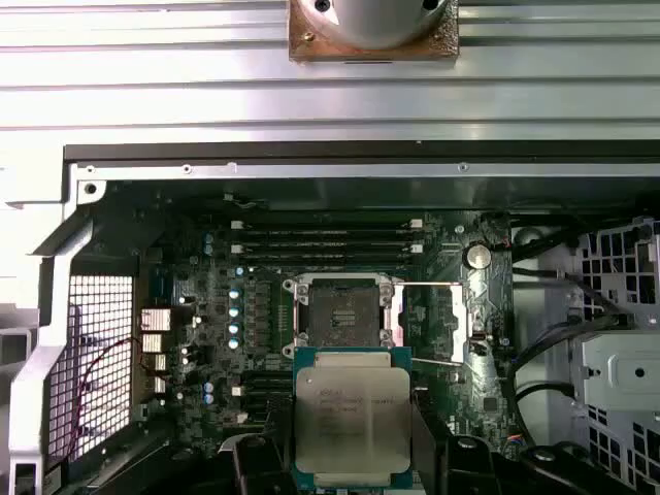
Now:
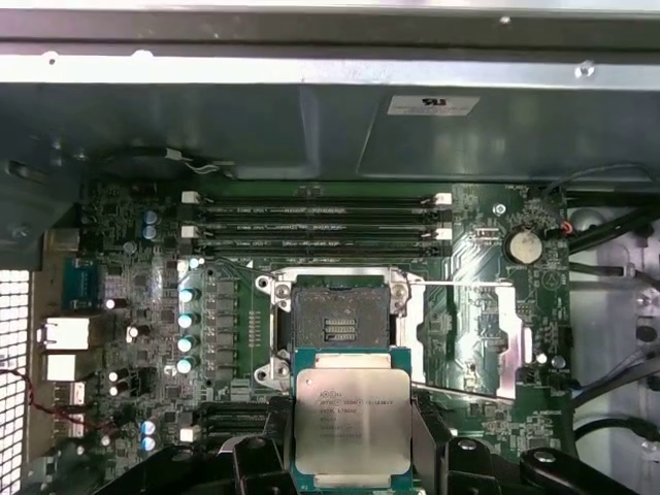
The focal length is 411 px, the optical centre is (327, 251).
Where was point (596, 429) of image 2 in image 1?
[535, 391]
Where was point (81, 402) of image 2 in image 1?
[163, 368]
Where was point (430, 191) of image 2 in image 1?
[408, 217]
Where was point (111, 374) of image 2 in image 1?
[183, 349]
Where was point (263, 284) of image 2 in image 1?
[288, 285]
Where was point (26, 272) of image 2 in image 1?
[130, 278]
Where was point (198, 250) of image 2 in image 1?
[243, 261]
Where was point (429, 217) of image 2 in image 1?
[407, 236]
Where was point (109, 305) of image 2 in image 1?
[181, 301]
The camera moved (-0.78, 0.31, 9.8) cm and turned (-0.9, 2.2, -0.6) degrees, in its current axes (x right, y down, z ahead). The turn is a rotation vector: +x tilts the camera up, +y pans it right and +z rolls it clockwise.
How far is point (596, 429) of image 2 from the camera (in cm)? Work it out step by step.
Same point in image 1: (535, 391)
Lens distortion: small
Corrected for the turn = (535, 391) rotated by (0.9, -2.2, 0.6) degrees = (513, 383)
Disparity in x = 513 - 596 = -83 px
Pixels from centre = 513 - 327 = 186 px
Depth = (focal length × move right - pixels from centre × move ahead) / disparity = (411 × (-0.78) - 186 × 9.8) / (-83) = (-320.58 - 1822.8) / (-83) = -2143.38 / (-83) = 25.8 cm
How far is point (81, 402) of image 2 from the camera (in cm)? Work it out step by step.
Same point in image 1: (163, 368)
Lens distortion: small
Corrected for the turn = (163, 368) rotated by (0.9, -2.2, 0.6) degrees = (144, 361)
Disparity in x = 144 - 81 = 63 px
Pixels from centre = 144 - 327 = -183 px
Depth = (focal length × move right - pixels from centre × move ahead) / disparity = (411 × (-0.78) - (-183) × 9.8) / 63 = (-320.58 - (-1793.4)) / 63 = 1472.82 / 63 = 23.4 cm
